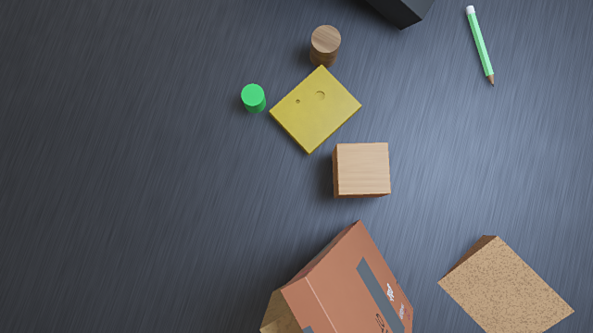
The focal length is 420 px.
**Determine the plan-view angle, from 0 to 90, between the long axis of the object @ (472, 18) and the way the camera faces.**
roughly 15°

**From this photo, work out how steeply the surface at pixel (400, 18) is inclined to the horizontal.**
roughly 90°

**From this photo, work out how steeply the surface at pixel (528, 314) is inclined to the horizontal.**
roughly 25°

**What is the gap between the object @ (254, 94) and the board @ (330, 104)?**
roughly 0.4 inches

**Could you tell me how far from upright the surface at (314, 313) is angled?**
roughly 70°

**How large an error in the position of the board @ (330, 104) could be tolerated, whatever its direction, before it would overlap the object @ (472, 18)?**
roughly 5.7 inches

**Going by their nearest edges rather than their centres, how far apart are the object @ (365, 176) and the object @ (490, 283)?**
roughly 4.1 inches

